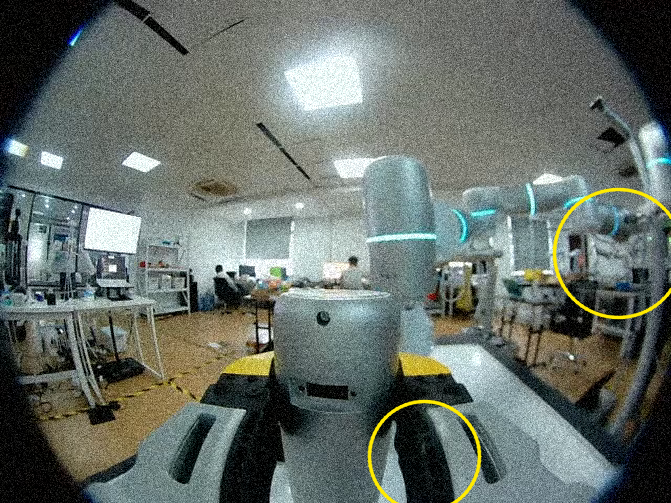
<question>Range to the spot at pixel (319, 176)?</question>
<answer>about 12.0 ft</answer>
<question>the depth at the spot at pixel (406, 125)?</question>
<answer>about 7.0 ft</answer>
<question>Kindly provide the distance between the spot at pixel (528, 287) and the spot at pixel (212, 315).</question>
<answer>about 21.5 ft</answer>
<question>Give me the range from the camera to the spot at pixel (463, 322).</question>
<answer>about 11.5 ft</answer>
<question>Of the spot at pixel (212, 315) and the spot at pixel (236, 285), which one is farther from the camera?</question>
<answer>the spot at pixel (236, 285)</answer>
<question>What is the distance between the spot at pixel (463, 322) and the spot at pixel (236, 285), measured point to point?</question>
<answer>about 16.2 ft</answer>
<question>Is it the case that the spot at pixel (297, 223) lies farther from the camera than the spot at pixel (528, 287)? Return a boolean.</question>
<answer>true</answer>
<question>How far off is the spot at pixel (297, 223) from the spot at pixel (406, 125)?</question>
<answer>about 11.8 ft</answer>
